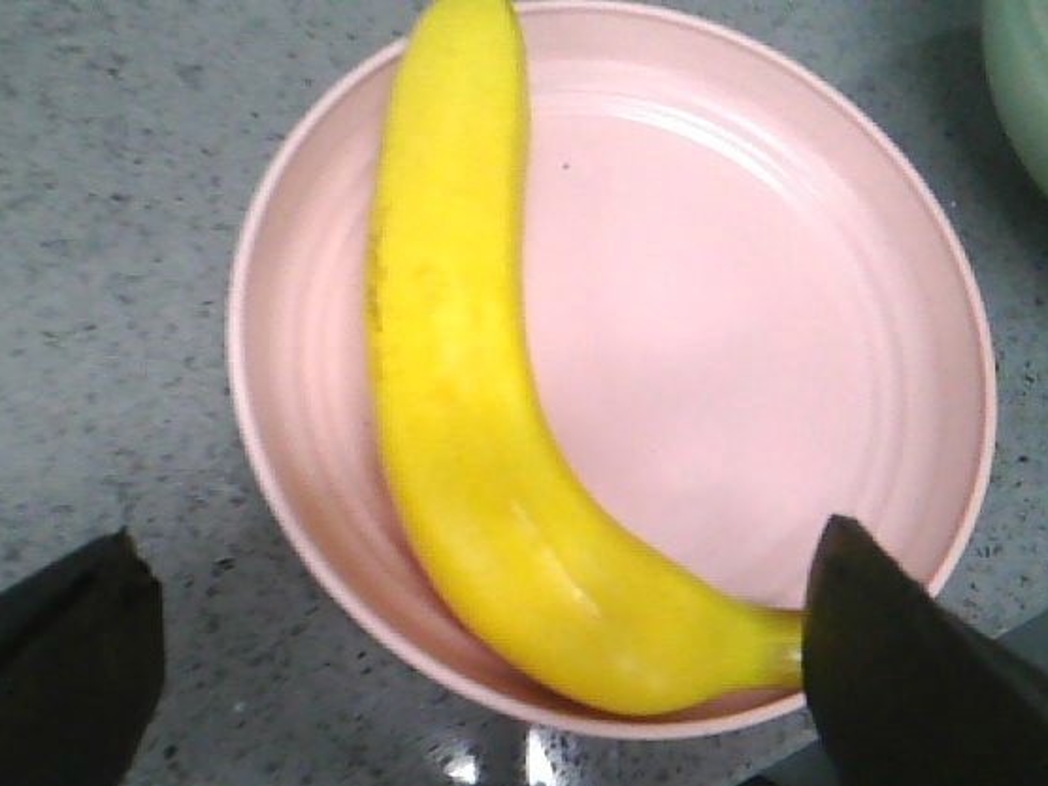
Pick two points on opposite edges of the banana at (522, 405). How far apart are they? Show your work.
Real size ≈ 15.0 cm
Edge pixels: (386, 116), (667, 711)
Size in the image = √((667 − 386)² + (711 − 116)²) = 658 px
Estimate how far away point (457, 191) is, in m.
0.21
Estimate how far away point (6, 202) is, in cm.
24.0
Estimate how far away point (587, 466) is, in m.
0.24
